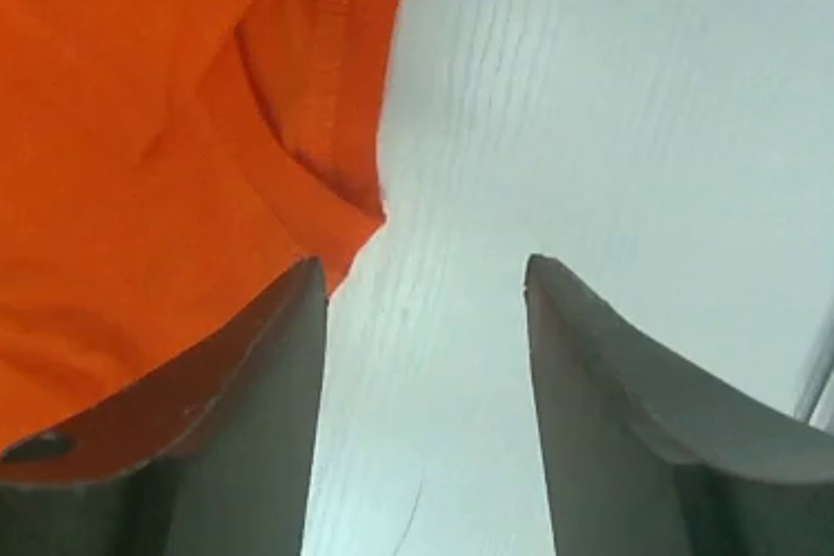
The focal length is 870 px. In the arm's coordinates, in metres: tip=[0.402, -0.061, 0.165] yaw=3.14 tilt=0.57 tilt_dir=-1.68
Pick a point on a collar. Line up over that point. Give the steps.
Collar: at (363, 10)
Spot straight below the gripper: (404, 73)
Error right in the picture: about -0.013 m
Error up in the picture: about 0.023 m
Picture right, in the arm's axes = (cos(yaw), sin(yaw)) = (cos(3.14), sin(3.14)) = (-1.000, 0.002)
Picture up, in the arm's axes = (-sin(yaw), cos(yaw)) = (-0.002, -1.000)
Move = error right * picture right + error up * picture up = -0.013 * (-1.000, 0.002) + 0.023 * (-0.002, -1.000) = (0.013, -0.023) m
Goal = tip + move = (0.402, -0.061) + (0.013, -0.023) = (0.415, -0.084) m
Distance to move = sqrt(0.013^2 + (-0.023)^2) = 0.026 m
Lined up before moving (within 0.02 m)? 0.026 >= 0.02, so no
